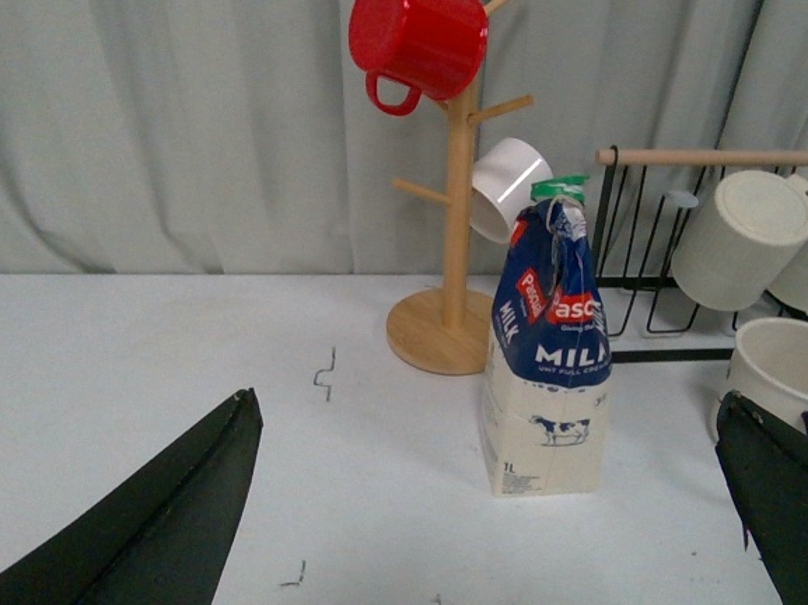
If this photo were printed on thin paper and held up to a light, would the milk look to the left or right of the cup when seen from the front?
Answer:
Left.
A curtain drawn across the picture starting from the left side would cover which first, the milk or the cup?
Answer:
The milk.
